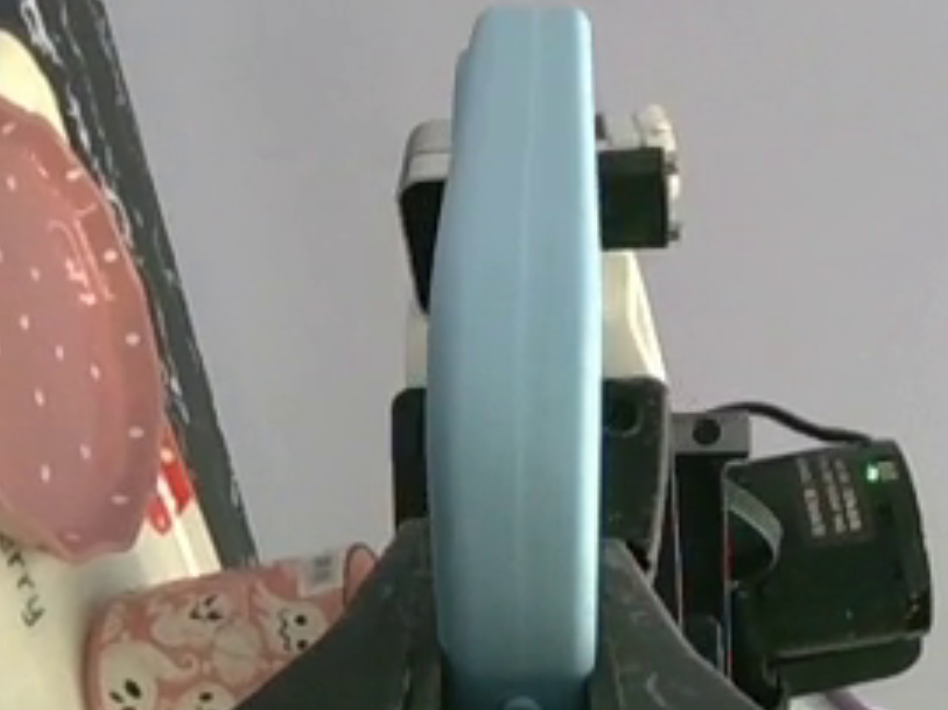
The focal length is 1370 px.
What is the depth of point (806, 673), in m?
0.378
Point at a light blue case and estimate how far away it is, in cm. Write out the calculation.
Position in the image: (519, 232)
Edge pixels: (439, 608), (596, 608)
Size in pixels = 596 − 439 = 157 px
True size ≈ 1.1 cm
Depth = focal length × true size / size in pixels = 1370 × 1.1 / 157 = 9.6 cm
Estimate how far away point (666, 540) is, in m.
0.289
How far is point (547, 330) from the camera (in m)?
0.095
